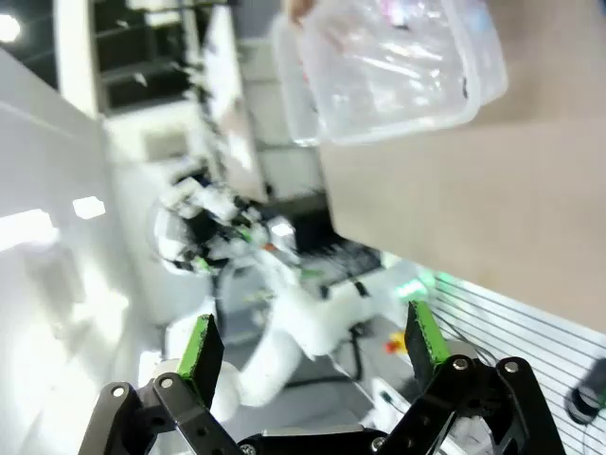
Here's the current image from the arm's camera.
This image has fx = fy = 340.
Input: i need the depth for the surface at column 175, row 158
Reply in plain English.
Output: It's 13.7ft away.
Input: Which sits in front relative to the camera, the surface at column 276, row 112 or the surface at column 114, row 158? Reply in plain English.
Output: The surface at column 276, row 112 is closest.
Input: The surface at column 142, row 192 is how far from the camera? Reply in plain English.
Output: Maybe 13.6ft.
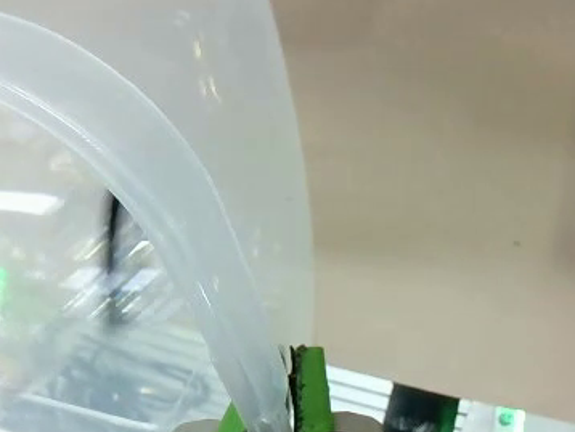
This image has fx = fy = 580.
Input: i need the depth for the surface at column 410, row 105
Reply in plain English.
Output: It's 1.0ft away.
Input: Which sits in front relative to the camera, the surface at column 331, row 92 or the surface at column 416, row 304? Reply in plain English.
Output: The surface at column 331, row 92 is closest.
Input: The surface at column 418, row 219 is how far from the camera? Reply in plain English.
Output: Maybe 1.1ft.
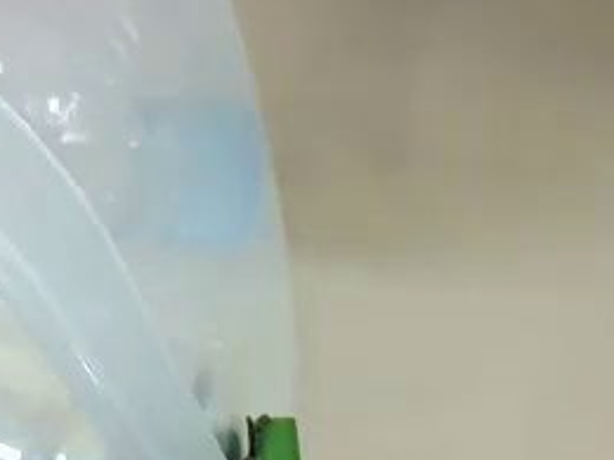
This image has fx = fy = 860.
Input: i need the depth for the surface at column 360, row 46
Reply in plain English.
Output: It's 0.9ft away.
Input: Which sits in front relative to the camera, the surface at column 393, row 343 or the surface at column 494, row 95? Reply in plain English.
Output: The surface at column 494, row 95 is closest.
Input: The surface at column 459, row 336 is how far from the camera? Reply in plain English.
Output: Maybe 1.2ft.
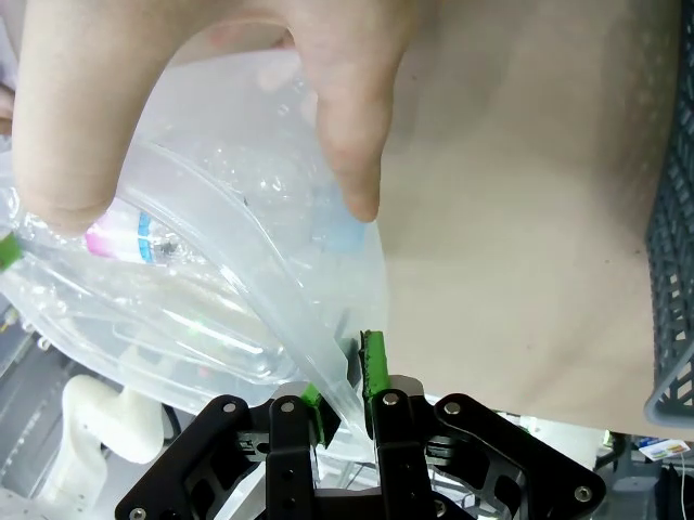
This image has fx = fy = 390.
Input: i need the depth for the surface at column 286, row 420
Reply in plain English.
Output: It's 0.3ft away.
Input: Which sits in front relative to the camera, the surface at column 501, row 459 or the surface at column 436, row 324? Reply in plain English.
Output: The surface at column 501, row 459 is closest.
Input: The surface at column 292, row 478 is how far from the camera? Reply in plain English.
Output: Maybe 0.3ft.
